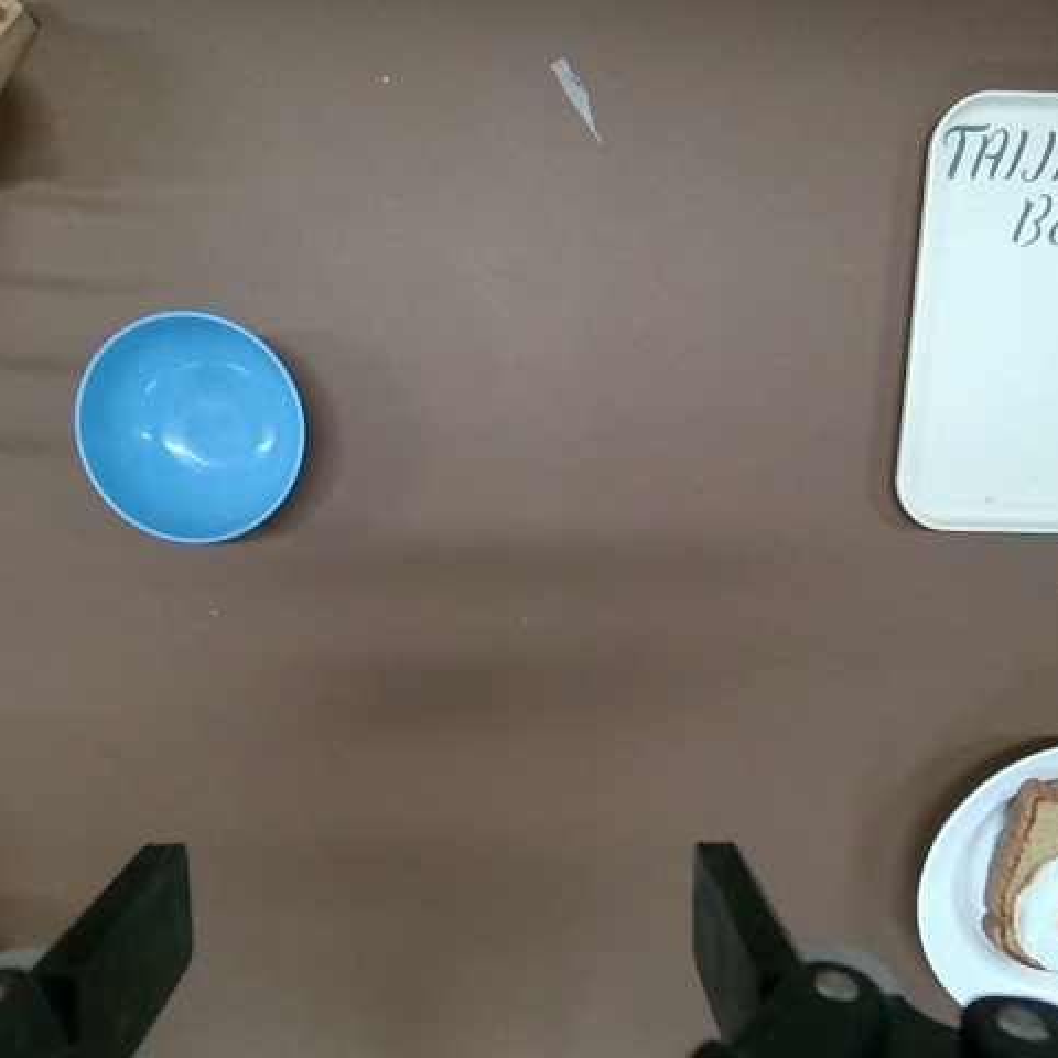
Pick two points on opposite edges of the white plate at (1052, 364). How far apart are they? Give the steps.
Physical size ≈ 26.2 cm
Edges: (1046, 93), (1046, 530)
Size in the image = 530 - 93 = 437 px
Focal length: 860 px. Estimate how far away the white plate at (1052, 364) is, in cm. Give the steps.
Distance = focal length × physical size / size in the image = 860 × 26.2 / 437 = 51.6 cm
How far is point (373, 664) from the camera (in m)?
0.57
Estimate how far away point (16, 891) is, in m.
0.60
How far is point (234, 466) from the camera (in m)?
0.54
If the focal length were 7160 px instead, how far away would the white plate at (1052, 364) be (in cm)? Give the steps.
Distance = focal length × physical size / size in the image = 7160 × 26.2 / 437 = 429.3 cm
